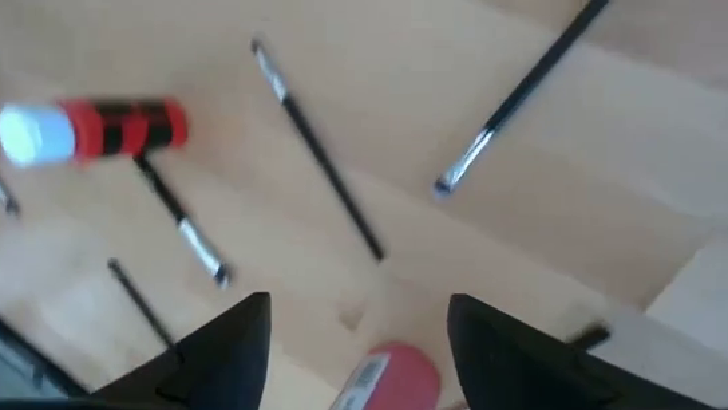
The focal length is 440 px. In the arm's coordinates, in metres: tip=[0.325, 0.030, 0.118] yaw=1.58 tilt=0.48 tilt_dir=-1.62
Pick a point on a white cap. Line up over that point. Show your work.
White cap: pixel (35, 126)
Where the gripper would land: (464, 199)
Error right in the picture ~ -0.179 m
Error up in the picture ~ 0.037 m
Picture right, in the arm's axes = (cos(yaw), sin(yaw)) = (cos(1.58), sin(1.58)) = (-0.009, 1.000)
Picture up, in the arm's axes = (-sin(yaw), cos(yaw)) = (-1.000, -0.009)
Move = error right * picture right + error up * picture up = -0.179 * (-0.009, 1.000) + 0.037 * (-1.000, -0.009) = (-0.035, -0.179) m
Target = tip + move = (0.325, 0.030) + (-0.035, -0.179) = (0.290, -0.149) m
Length of the move = sqrt((-0.035)**2 + (-0.179)**2) = 0.182 m
Lined up to begin with (within 0.02 m)? 0.182 >= 0.02, so no
